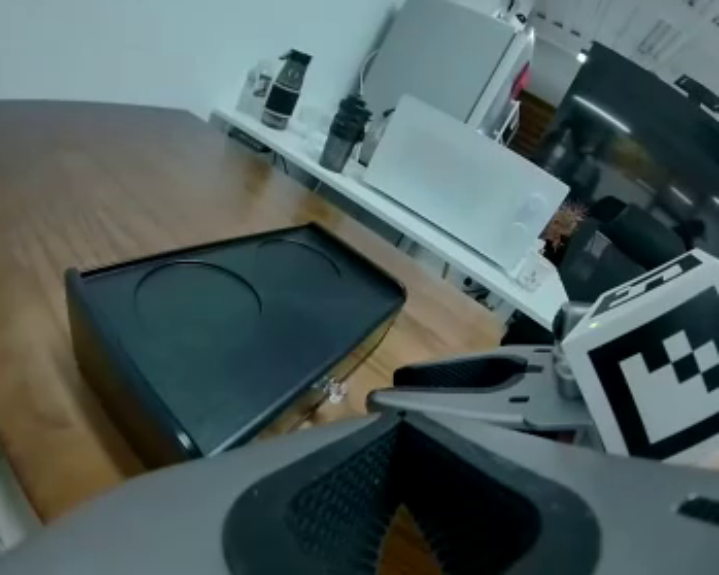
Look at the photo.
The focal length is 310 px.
need distance pixel (213, 110) to the box at (235, 326)
(Unit: m) Answer: 0.934 m.
The box at (235, 326) and pixel (277, 306): which of them is farther from the lens? Answer: Pixel (277, 306).
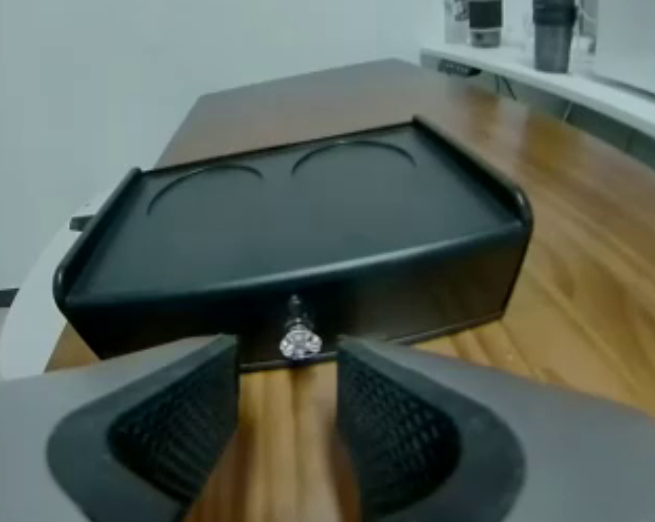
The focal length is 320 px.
need distance pixel (329, 407) to the small shiny knob at (295, 339)
(Unit: m) Answer: 0.045 m.
